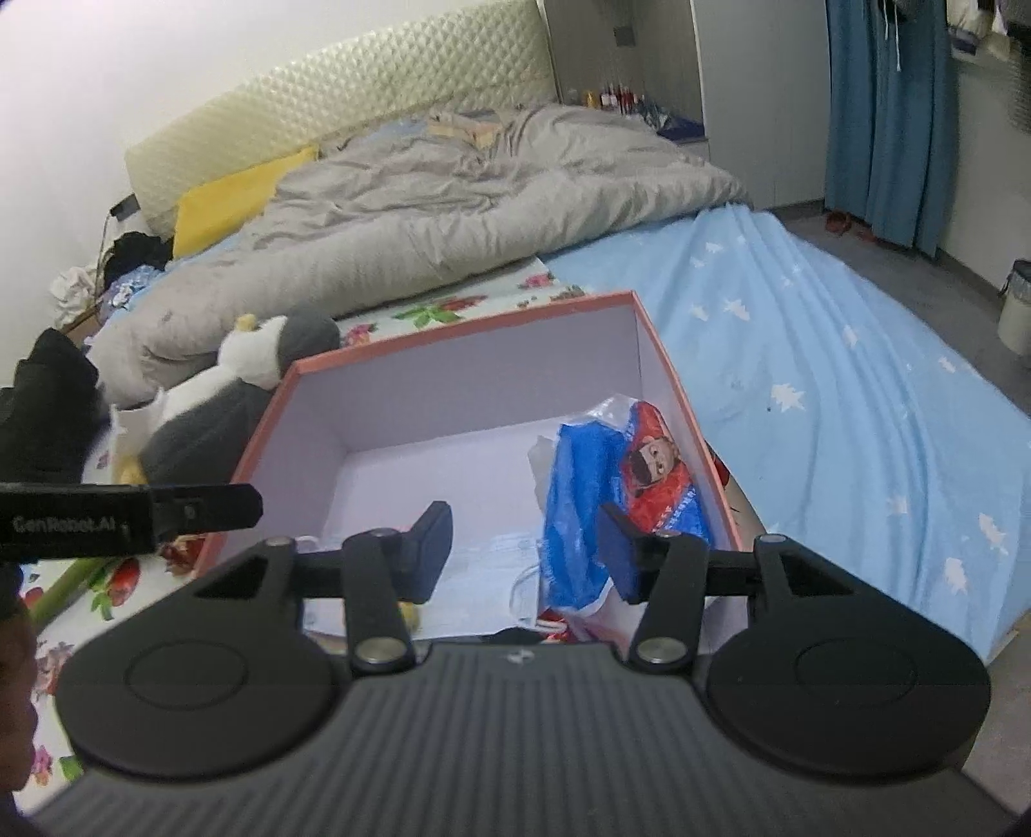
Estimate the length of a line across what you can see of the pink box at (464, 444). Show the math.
True span ~ 17.6 cm
Endpoints: (459, 323), (469, 544)
Apparent span = sqrt((469 - 459)**2 + (544 - 323)**2) = 221 px
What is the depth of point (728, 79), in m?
1.333
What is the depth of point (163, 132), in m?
1.297
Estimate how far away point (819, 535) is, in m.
0.285
